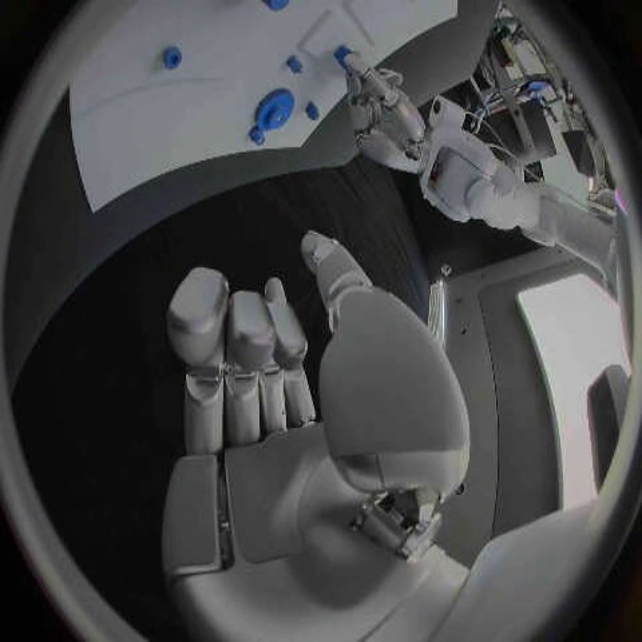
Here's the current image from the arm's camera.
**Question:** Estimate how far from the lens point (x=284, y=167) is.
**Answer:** ~0.40 m

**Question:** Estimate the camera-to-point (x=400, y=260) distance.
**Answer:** ~1.87 m

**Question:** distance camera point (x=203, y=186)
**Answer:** ~0.24 m

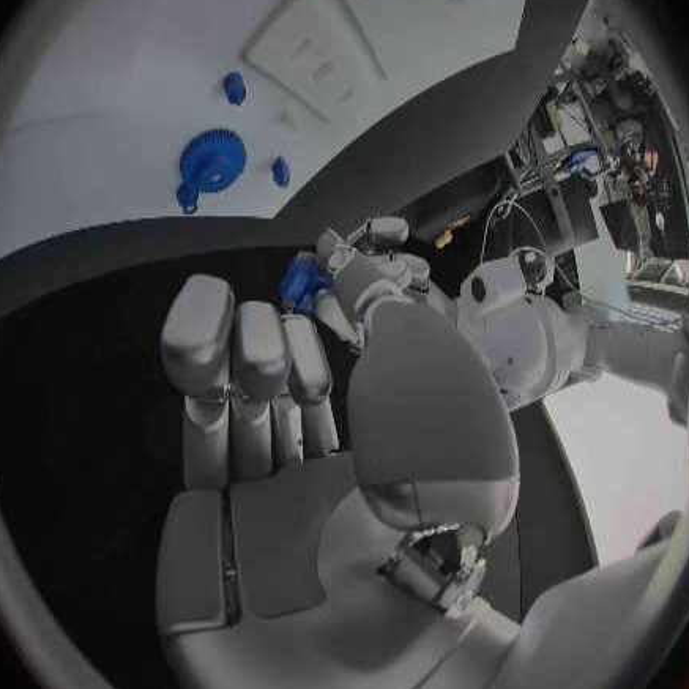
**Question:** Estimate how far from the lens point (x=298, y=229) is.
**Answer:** ~0.42 m

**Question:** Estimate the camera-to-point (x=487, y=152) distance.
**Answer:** ~0.37 m

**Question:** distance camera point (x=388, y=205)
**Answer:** ~0.53 m

